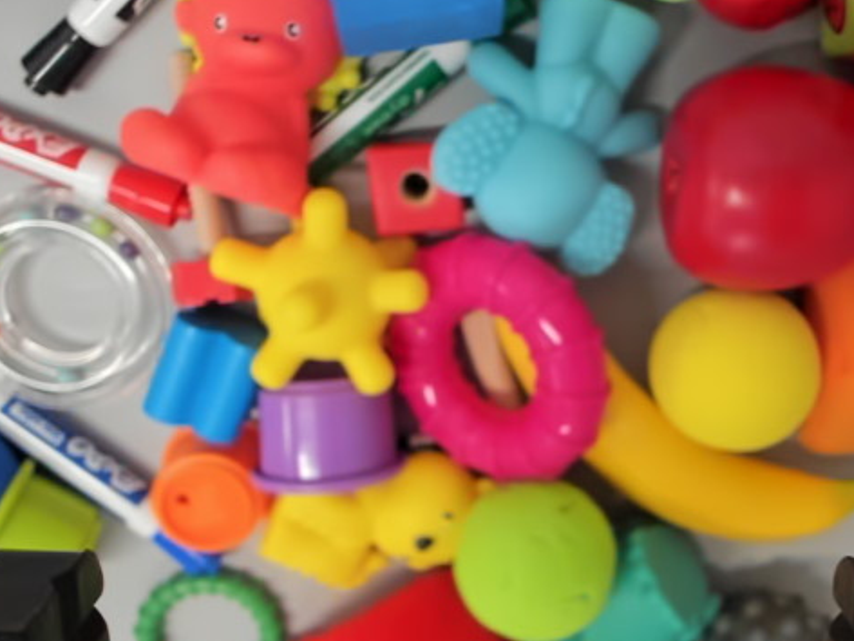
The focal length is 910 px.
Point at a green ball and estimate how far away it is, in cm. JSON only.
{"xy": [538, 547], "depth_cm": 32.0}
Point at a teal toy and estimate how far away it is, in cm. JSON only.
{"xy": [525, 154], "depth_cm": 30.9}
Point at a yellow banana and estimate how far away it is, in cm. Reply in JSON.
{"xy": [715, 493], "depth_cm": 35.2}
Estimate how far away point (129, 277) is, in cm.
35.0
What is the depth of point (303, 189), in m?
0.31
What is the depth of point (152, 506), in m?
0.35
